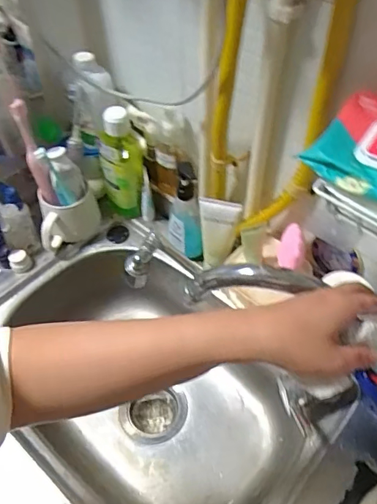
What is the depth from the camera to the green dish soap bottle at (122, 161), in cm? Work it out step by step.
Edge pixels: (121, 105), (121, 215)
Actual span parallel to the image plane ≈ 18.0 cm
Apparent span = 215 - 105 = 110 px
Focal length ≈ 470 px
Distance = focal length × actual span / apparent span = 470 × 18.0 / 110 = 76.9 cm
